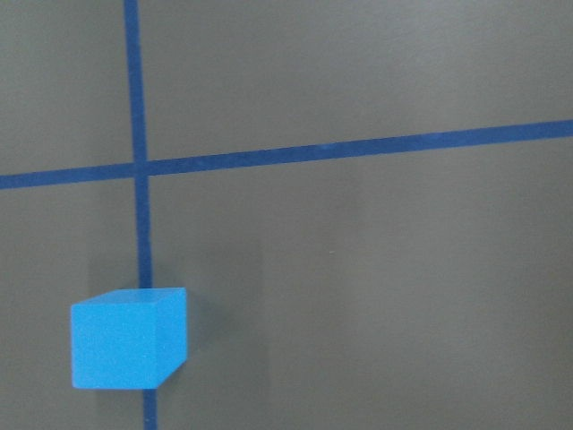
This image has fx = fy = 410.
the spot at pixel [40, 315] vs the spot at pixel [166, 305] nearer: The spot at pixel [166, 305]
